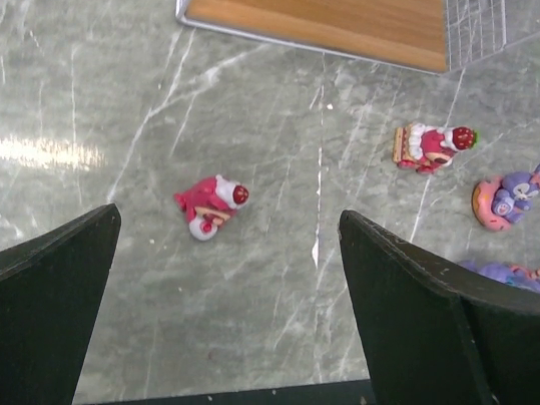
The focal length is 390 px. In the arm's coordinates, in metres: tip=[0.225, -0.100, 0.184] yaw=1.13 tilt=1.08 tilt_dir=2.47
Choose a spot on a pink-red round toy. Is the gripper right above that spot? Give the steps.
Pink-red round toy: pixel (216, 197)
Going straight down, the gripper lands at: (148, 223)
Gap right in the image ≈ 0.037 m
Gap up in the image ≈ 0.017 m
Image right, in the arm's axes = (cos(yaw), sin(yaw)) = (cos(1.13), sin(1.13)) = (0.427, 0.904)
Image up, in the arm's axes = (-sin(yaw), cos(yaw)) = (-0.904, 0.427)
Move = gap right × image right + gap up × image up = 0.037 × (0.427, 0.904) + 0.017 × (-0.904, 0.427) = (0.000, 0.041) m
New position = tip + move = (0.225, -0.100) + (0.000, 0.041) = (0.225, -0.059) m
Length of the move = √(0.000² + 0.041²) = 0.041 m
Lined up (within 0.02 m)? 0.041 ≥ 0.02, so no
